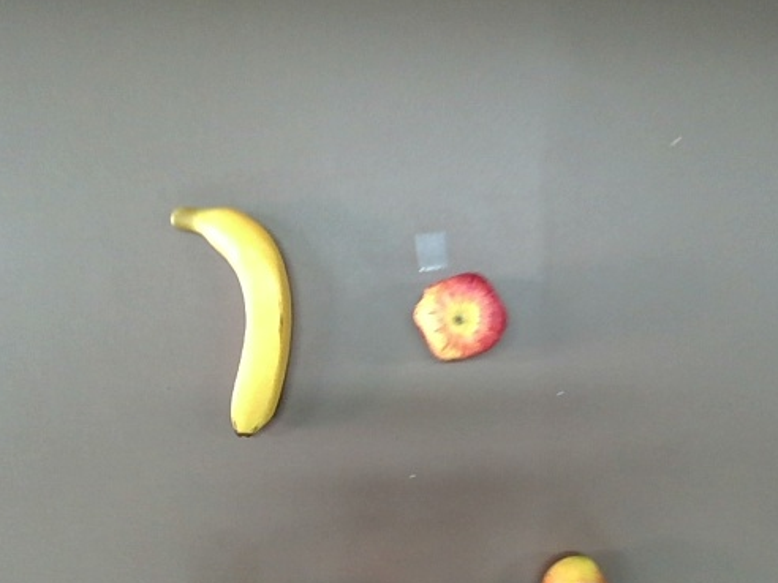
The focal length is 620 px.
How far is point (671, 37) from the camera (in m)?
0.476
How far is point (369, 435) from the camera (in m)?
0.525
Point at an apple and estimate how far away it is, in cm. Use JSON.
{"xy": [459, 316], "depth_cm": 45.8}
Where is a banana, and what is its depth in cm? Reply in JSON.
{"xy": [245, 245], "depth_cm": 47.9}
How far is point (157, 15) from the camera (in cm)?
47.7
